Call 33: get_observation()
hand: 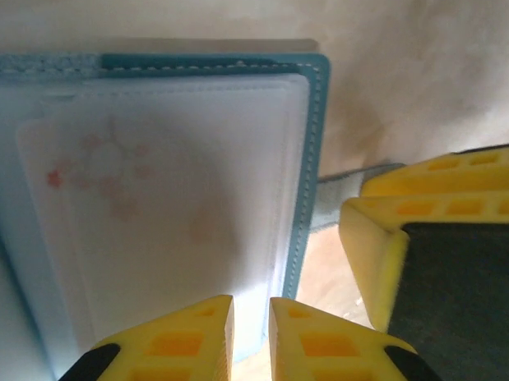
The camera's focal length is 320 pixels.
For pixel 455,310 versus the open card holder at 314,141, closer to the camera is pixel 455,310.
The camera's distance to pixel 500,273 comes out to 0.065 metres.
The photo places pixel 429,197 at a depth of 0.092 metres.
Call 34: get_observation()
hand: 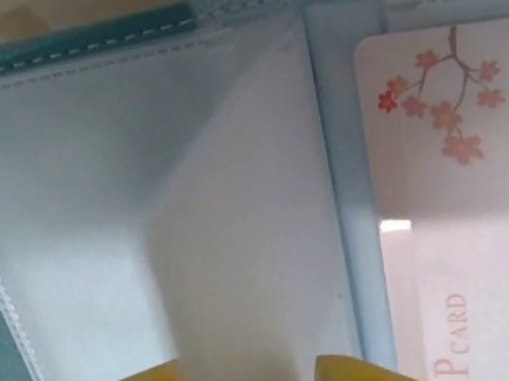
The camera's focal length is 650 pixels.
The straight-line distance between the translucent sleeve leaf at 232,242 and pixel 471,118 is 0.050 metres.
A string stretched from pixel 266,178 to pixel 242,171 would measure 0.008 metres.
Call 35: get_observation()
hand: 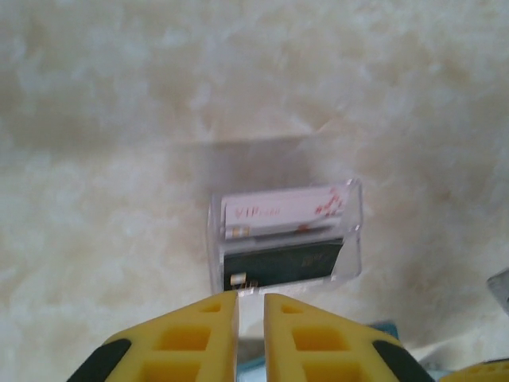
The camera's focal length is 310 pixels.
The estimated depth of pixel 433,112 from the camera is 0.306 metres.
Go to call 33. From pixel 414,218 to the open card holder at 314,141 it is 0.036 metres.
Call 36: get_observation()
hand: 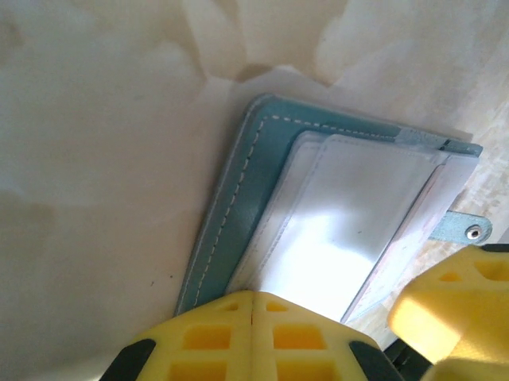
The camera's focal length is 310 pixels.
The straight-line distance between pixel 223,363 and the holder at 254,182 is 0.037 metres.
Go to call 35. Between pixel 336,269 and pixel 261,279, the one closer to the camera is pixel 261,279.
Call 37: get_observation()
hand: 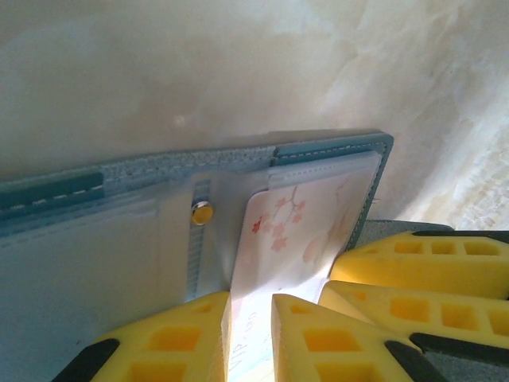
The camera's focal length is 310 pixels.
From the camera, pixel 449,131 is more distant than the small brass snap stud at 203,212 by 0.072 metres.
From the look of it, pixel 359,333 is 0.067 metres from the camera.
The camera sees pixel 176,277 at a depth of 0.080 metres.
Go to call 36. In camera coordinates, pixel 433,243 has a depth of 0.221 metres.
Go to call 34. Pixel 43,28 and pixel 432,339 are 0.093 metres apart.
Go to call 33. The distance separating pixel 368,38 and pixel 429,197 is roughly 0.050 metres.
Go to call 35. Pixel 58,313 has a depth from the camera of 0.225 metres.
